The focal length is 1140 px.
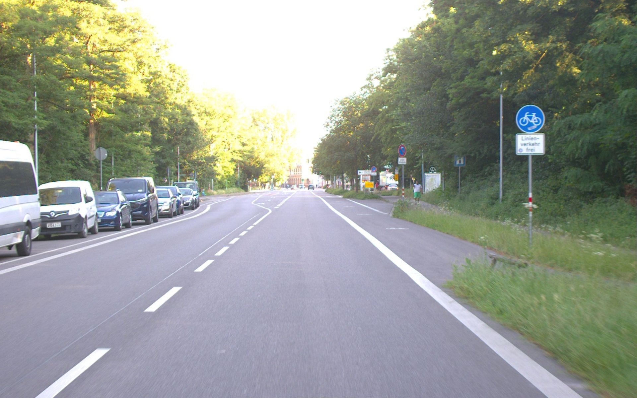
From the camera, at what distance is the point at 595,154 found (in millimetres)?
41522

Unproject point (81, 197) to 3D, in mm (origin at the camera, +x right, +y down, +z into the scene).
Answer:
(-7260, 69, 35193)

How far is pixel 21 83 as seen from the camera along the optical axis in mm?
51750

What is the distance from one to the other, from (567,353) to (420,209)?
37.7m

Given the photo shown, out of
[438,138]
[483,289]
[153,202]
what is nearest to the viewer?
[483,289]

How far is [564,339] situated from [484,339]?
106 cm

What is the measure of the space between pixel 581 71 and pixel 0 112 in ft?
96.8

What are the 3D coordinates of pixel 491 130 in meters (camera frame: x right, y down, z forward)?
(9.70, -3.53, 62.84)

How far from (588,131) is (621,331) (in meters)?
31.1

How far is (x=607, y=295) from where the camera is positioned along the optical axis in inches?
445

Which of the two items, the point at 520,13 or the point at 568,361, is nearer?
the point at 568,361

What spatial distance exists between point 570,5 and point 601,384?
37.0 metres

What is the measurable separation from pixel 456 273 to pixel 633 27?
17664 mm

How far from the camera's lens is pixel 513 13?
4144 cm

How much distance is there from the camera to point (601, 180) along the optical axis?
39436 mm

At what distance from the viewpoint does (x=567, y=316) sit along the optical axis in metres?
10.1

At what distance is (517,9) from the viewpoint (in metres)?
41.2

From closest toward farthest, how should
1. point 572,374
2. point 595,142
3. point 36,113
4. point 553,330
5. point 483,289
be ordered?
point 572,374, point 553,330, point 483,289, point 595,142, point 36,113

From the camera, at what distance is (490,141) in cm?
6196

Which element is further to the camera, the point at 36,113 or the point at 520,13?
the point at 36,113

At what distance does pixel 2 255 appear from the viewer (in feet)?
78.2

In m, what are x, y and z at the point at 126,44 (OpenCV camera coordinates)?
(-13.00, -10.23, 77.87)

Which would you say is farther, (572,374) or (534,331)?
(534,331)
